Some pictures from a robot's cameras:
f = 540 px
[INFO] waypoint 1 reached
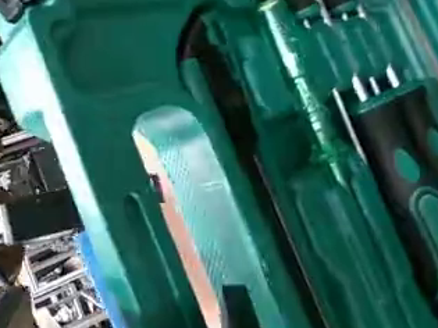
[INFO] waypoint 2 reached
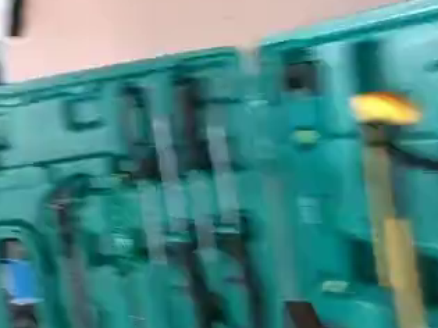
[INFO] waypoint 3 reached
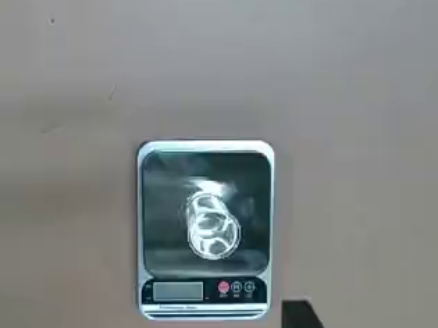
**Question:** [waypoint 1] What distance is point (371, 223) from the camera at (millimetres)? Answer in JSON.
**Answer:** {"answer_mm": 227}

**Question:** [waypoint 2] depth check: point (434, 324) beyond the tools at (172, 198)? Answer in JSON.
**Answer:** {"answer": false}

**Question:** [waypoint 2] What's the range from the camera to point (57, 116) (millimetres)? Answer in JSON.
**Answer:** {"answer_mm": 405}

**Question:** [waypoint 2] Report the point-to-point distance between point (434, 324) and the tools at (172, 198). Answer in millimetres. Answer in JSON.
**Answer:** {"answer_mm": 198}

